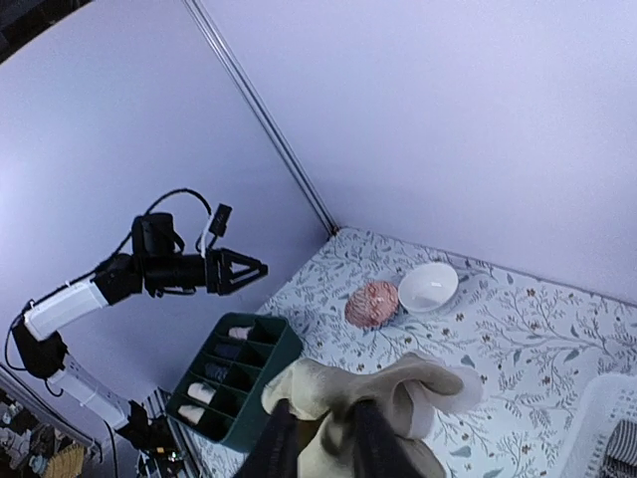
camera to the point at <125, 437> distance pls 56.9 cm
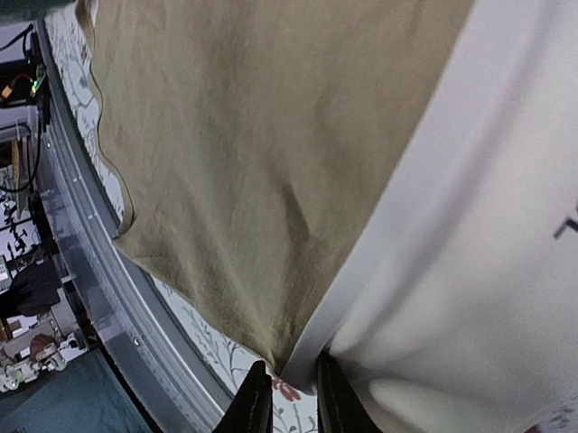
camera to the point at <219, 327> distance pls 12.0 cm
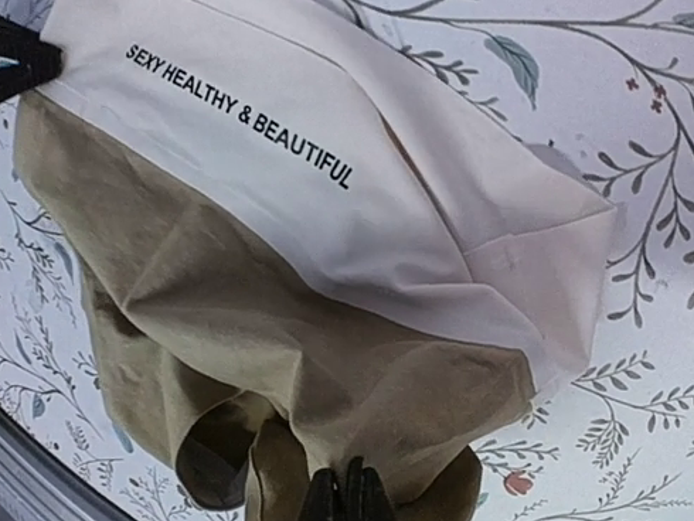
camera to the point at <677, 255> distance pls 13.5 cm
